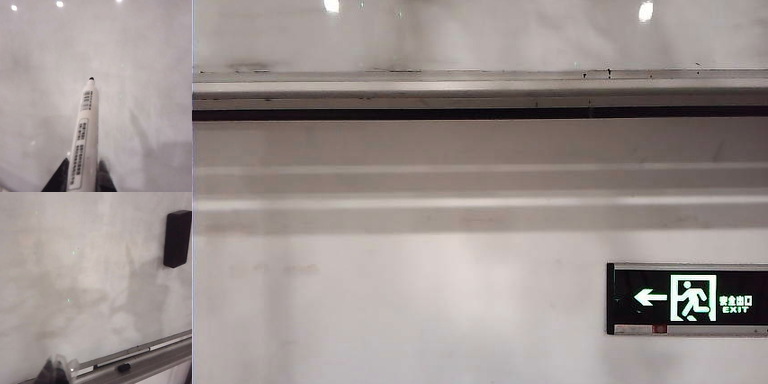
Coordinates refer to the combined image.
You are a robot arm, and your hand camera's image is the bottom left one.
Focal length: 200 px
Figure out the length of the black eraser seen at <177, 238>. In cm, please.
12.8 centimetres

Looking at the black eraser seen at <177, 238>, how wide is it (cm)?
5.5 centimetres

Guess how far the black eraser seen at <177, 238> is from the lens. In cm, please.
45.0 centimetres

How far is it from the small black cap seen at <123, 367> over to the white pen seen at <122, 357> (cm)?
2.7 centimetres

